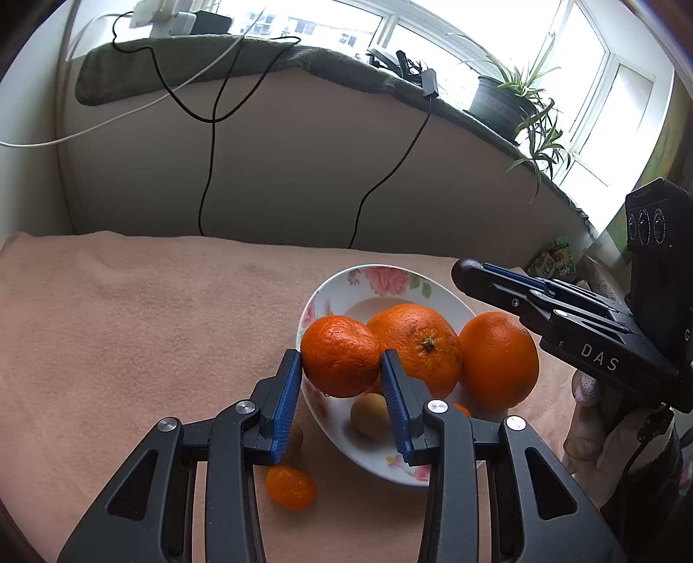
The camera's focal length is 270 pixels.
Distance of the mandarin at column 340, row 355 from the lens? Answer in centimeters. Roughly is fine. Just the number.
11
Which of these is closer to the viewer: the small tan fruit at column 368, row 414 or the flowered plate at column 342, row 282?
small tan fruit
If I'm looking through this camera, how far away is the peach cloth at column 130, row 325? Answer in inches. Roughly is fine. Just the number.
6
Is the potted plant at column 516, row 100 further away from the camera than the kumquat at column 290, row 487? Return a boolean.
true
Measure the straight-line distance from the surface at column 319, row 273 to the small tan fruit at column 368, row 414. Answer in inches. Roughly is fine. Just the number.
6
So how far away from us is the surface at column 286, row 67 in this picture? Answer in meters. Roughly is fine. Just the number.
0.22
